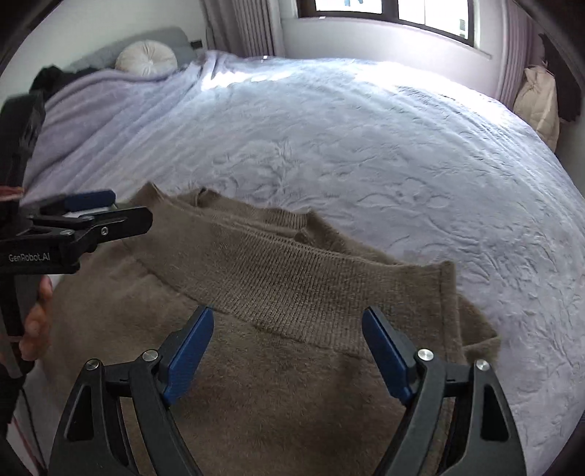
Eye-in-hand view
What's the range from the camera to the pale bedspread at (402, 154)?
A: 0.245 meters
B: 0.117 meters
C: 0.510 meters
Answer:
A
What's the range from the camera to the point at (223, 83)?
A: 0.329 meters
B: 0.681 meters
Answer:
B
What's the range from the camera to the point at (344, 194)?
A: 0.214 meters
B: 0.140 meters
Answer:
A
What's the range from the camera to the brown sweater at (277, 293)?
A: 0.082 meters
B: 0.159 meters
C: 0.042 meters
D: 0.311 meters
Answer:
B
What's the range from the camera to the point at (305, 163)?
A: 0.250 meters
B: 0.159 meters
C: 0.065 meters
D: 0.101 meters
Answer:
A
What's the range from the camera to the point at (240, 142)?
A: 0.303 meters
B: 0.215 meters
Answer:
A
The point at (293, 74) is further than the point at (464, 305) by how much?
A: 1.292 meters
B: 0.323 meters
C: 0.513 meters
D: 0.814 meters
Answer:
C
